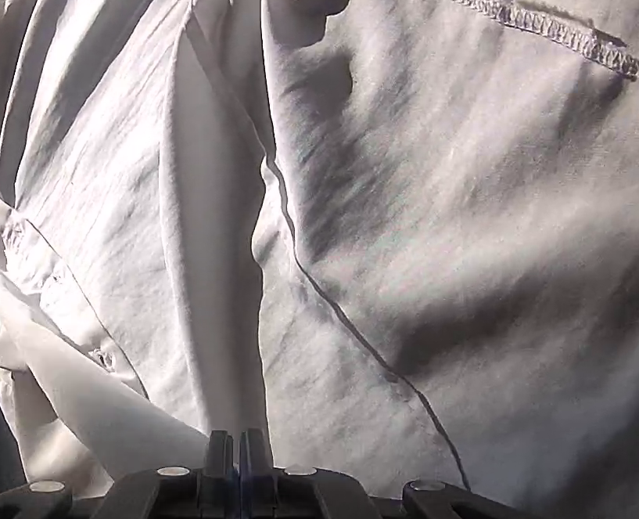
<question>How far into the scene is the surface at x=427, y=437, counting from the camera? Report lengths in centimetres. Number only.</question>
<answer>15.6</answer>
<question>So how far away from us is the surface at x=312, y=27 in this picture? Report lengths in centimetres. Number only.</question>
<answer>18.6</answer>
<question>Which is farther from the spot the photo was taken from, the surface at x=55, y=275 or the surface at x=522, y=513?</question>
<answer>surface at x=55, y=275</answer>
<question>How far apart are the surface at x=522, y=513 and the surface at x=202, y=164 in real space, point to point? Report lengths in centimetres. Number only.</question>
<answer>17.0</answer>
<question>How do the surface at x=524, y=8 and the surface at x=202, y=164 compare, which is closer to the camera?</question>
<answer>surface at x=524, y=8</answer>
